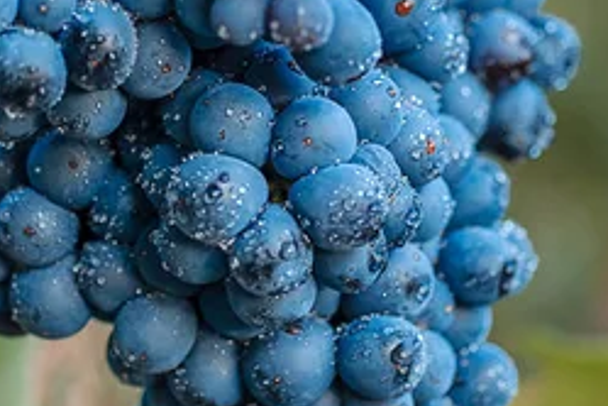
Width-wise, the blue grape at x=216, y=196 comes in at 1.6 centimeters.
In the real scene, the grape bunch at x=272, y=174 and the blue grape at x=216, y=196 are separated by 1.6 centimeters, point to point.
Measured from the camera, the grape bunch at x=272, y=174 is 33.6 centimeters away.
